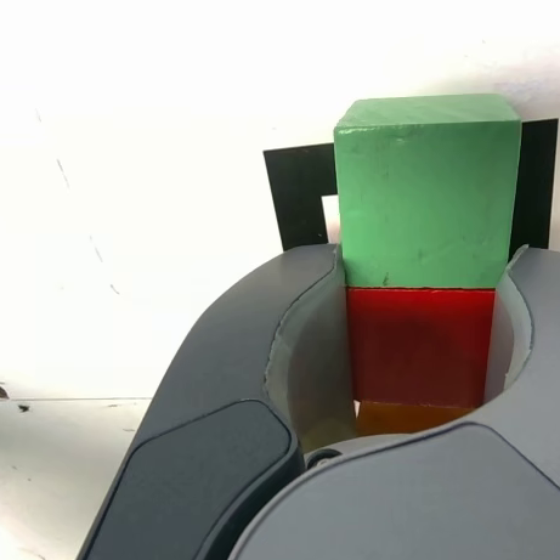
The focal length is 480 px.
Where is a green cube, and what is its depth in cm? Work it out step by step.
Location: (425, 164)
Edge pixels: (338, 191), (514, 191)
Size in the image = 514 - 338 = 176 px
Physical size: about 3.8 cm
Depth = focal length * physical size / size in the image = 480 * 3.8 / 176 = 10.4 cm
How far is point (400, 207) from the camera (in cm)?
10.5
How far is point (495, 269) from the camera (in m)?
0.11
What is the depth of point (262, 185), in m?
0.17
